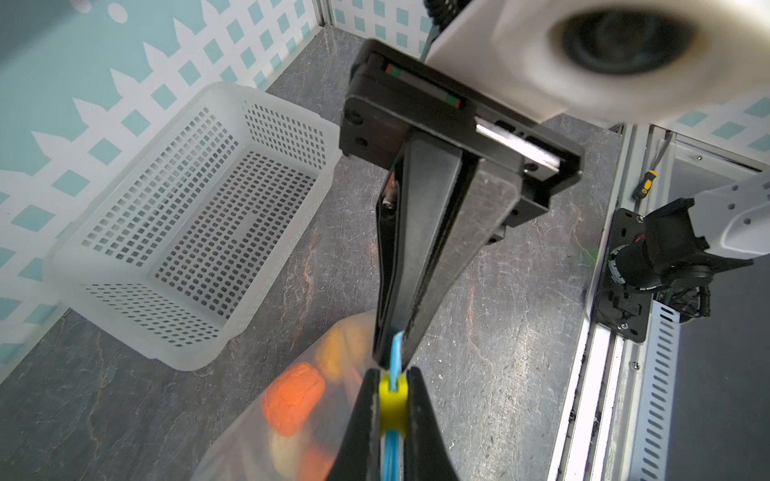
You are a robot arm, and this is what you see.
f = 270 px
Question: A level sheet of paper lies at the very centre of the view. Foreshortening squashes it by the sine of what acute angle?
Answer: Roughly 69 degrees

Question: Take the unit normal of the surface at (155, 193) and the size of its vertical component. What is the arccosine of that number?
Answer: Roughly 77 degrees

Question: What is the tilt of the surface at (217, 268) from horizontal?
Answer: Roughly 0 degrees

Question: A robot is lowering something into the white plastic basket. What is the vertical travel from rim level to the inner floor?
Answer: Roughly 100 mm

